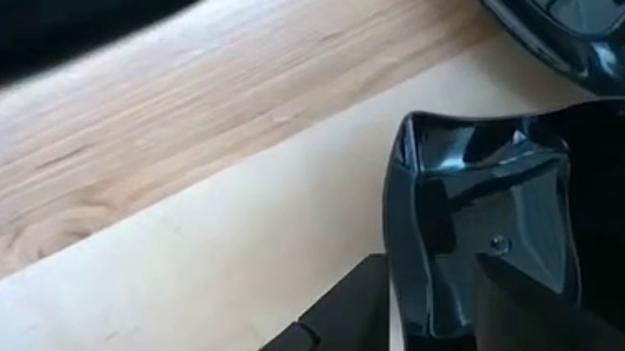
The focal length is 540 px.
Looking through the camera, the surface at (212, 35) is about 146 mm away.
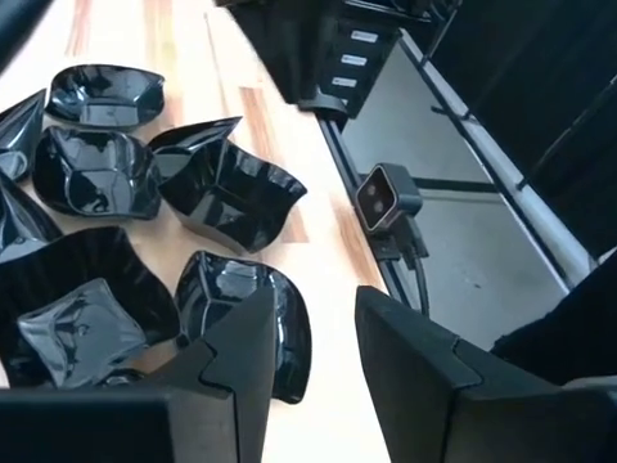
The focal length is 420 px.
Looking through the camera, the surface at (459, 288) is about 1629 mm away.
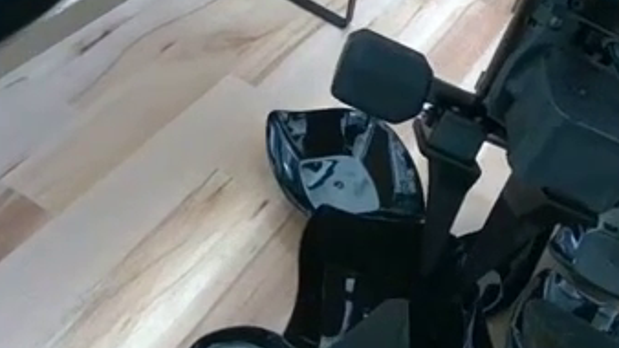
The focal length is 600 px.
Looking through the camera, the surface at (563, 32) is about 224 mm away.
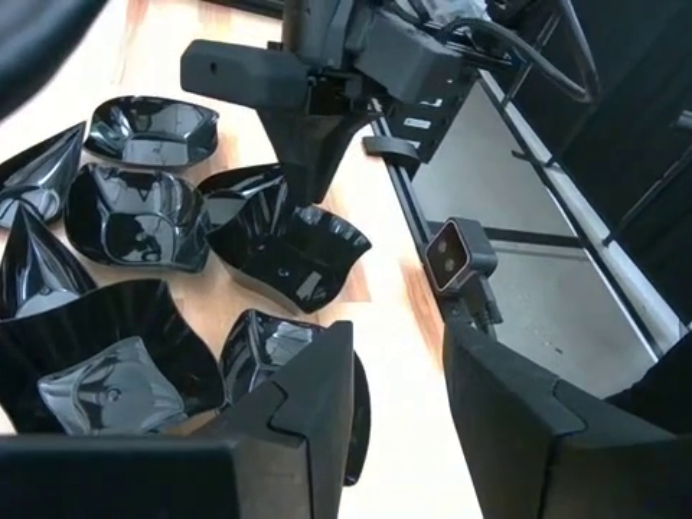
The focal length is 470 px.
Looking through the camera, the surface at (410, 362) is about 315 mm away.
